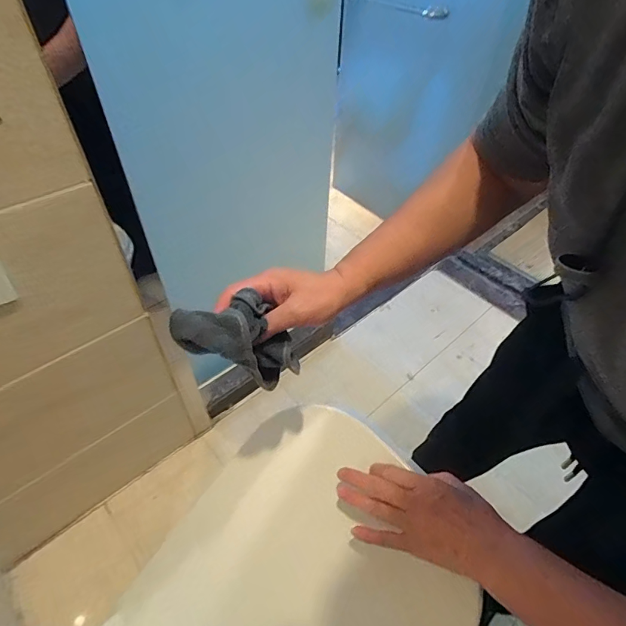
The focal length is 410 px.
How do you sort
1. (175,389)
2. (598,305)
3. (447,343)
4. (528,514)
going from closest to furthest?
(598,305) < (175,389) < (528,514) < (447,343)

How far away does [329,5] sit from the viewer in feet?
2.779

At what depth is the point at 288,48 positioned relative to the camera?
0.897m

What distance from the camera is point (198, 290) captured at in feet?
4.501

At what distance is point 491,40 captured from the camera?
1.445m

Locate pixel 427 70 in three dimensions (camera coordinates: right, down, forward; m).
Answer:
(0.415, -0.881, 1.484)

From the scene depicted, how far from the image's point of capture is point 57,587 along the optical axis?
0.964 metres

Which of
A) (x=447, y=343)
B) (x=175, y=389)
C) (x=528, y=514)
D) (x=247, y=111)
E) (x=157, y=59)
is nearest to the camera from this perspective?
(x=157, y=59)

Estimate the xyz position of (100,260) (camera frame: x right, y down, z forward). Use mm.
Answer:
(-374, -92, 720)

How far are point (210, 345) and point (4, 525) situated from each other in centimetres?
94.6

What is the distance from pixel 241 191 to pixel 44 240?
65.7cm

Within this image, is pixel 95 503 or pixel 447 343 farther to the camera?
pixel 447 343

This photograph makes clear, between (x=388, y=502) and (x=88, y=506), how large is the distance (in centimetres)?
99.7

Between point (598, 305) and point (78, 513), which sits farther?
point (78, 513)

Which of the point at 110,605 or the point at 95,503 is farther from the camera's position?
the point at 95,503

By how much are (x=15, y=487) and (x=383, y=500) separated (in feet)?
2.820

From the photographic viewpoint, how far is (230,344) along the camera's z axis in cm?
35.7

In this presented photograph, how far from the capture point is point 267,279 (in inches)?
15.64

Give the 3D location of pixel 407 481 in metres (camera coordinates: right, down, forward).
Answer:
(0.100, 0.177, 0.431)

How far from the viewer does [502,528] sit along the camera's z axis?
14.55 inches

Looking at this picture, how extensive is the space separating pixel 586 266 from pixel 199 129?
849mm

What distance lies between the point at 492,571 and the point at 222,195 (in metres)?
1.063

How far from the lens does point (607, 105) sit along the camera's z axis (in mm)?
210
